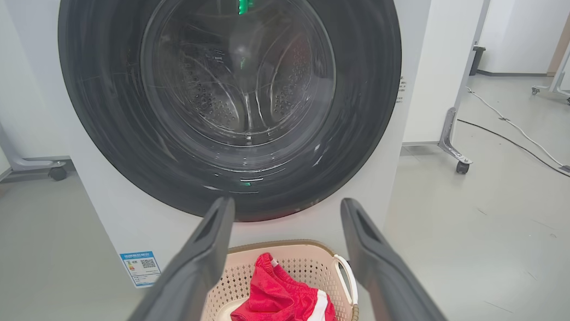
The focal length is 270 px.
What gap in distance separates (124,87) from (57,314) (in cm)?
54.1

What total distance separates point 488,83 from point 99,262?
3.292 metres

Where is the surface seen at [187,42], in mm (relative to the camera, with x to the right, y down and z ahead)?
(-147, -178, 411)

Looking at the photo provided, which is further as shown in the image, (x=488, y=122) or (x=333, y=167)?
(x=488, y=122)

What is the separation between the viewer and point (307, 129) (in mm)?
494

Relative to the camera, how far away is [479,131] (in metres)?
1.467

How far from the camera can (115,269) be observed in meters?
0.679

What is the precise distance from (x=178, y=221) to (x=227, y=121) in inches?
8.51

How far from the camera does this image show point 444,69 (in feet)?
3.316

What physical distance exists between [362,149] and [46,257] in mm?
858

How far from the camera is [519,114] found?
1763 mm

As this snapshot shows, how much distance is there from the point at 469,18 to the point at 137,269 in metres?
1.259

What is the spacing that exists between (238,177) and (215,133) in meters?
0.092

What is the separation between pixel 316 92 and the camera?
466 mm

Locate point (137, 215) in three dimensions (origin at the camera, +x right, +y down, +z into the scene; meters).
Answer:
(-0.274, 0.103, 0.512)

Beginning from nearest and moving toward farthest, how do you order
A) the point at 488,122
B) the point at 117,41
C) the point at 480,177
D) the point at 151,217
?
the point at 117,41 < the point at 151,217 < the point at 480,177 < the point at 488,122

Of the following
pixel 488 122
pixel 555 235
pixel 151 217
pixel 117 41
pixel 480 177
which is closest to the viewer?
pixel 117 41

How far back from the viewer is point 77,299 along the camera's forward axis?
60.6 cm

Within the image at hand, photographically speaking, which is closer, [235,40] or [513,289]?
[235,40]

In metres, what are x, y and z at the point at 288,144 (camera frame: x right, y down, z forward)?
(0.008, -0.030, 0.508)

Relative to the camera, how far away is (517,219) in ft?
2.666

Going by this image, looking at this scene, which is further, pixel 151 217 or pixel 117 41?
pixel 151 217

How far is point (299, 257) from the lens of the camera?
566 mm
